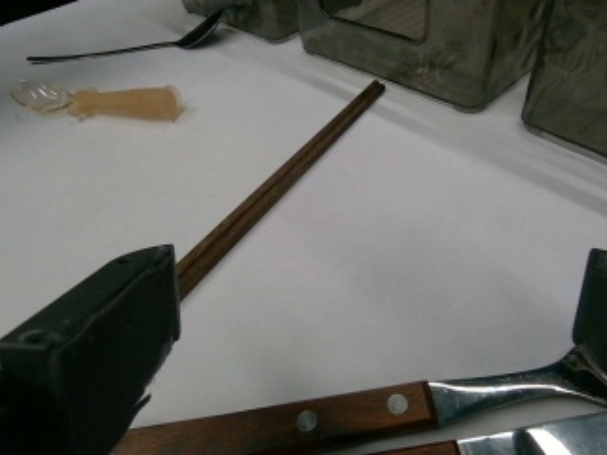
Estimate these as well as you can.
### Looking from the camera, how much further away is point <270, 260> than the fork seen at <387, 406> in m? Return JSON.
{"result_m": 0.058}

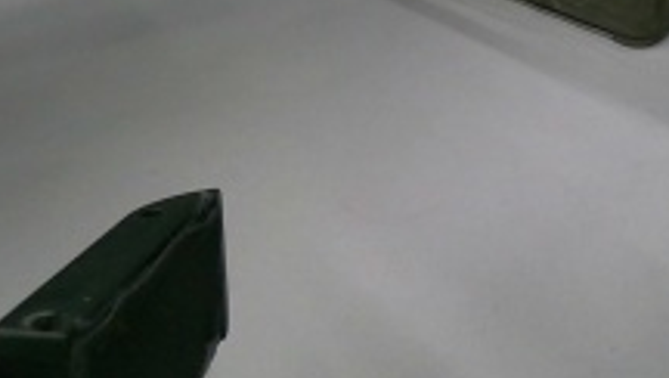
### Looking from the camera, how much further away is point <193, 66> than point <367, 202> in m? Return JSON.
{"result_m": 0.074}

